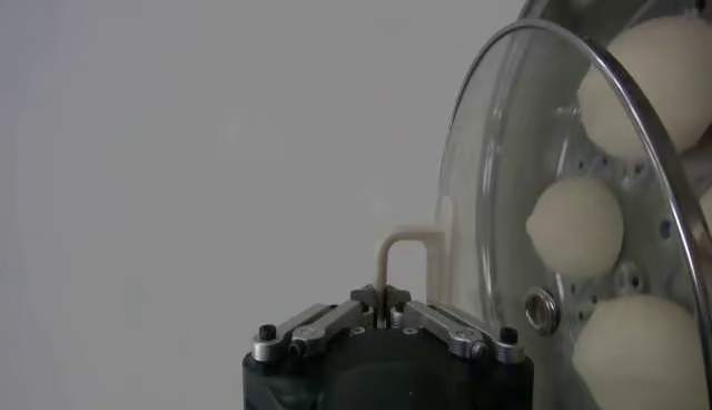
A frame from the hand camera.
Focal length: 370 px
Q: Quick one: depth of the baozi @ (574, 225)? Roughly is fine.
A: 25 centimetres
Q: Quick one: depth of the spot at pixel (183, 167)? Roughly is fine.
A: 57 centimetres
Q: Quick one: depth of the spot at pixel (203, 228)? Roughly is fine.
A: 58 centimetres
